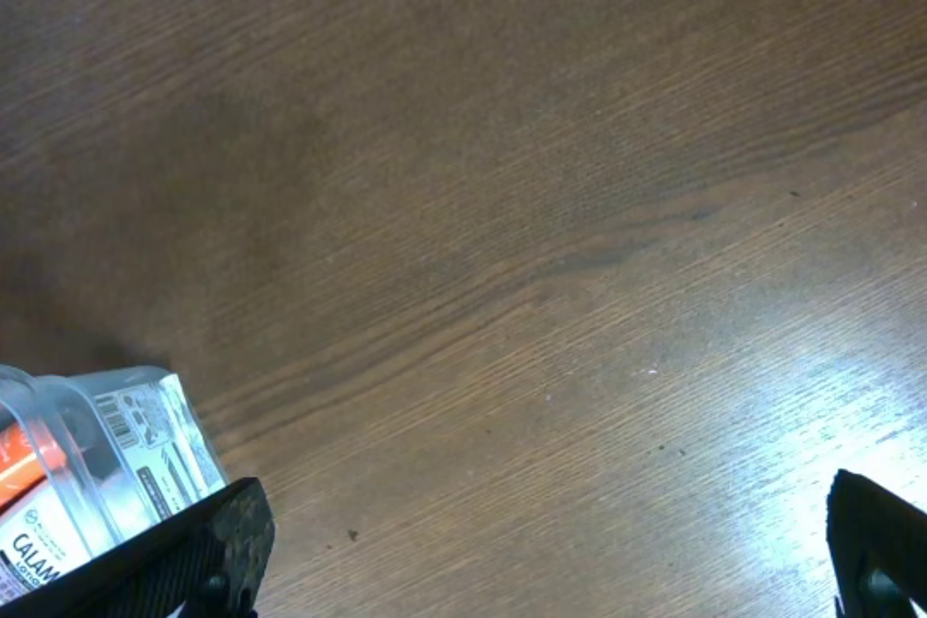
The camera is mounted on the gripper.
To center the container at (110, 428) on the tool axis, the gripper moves 16.1 cm to the left and 5.9 cm down.
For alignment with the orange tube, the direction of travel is left.
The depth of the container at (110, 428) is 21.2 cm.
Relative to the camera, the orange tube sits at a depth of 24.6 cm.
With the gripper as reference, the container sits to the left.
